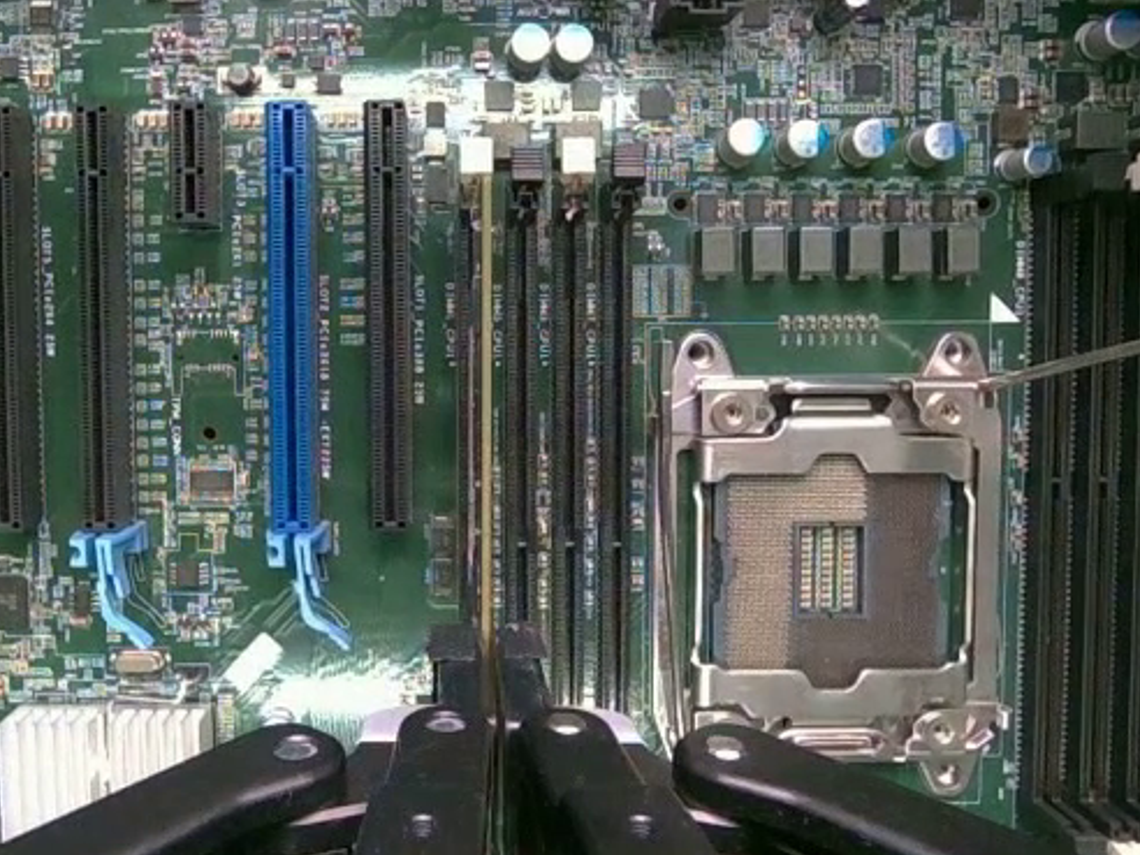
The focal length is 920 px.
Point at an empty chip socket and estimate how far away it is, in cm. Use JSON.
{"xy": [828, 557], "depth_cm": 19.7}
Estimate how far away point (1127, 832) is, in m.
0.189
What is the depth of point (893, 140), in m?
0.196
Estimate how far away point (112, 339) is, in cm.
19.4
